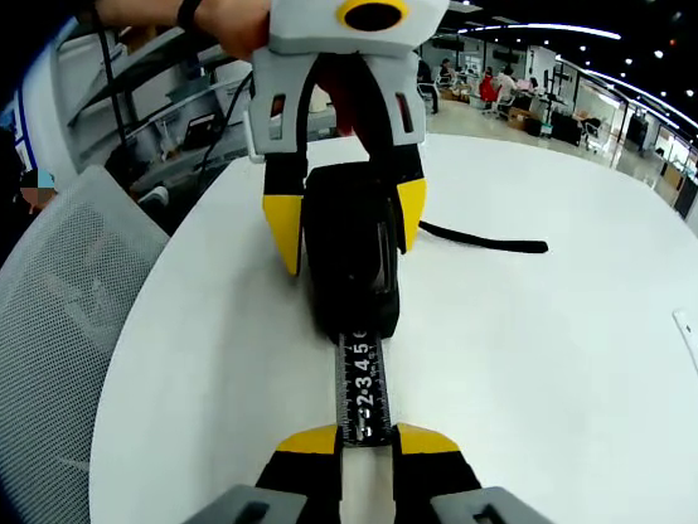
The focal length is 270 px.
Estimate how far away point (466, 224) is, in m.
0.234
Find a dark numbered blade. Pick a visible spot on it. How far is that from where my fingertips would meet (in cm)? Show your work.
Where the fingertips would meet: at (378, 422), depth ≈ 12.5 cm
Dark numbered blade: at (362, 404), depth ≈ 12.4 cm
Ahead = object depth − fingertip depth = 12.4 − 12.5 = -0.1 cm
Right of the fingertips ≈ -0.8 cm
Down from the fingertips ≈ -1.1 cm
Distance = √(ahead² + right² + down²) = √((-0.1)² + (-0.8)² + (-1.1)²) = 1.4 cm
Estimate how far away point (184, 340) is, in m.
0.165
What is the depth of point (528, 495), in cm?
9.4
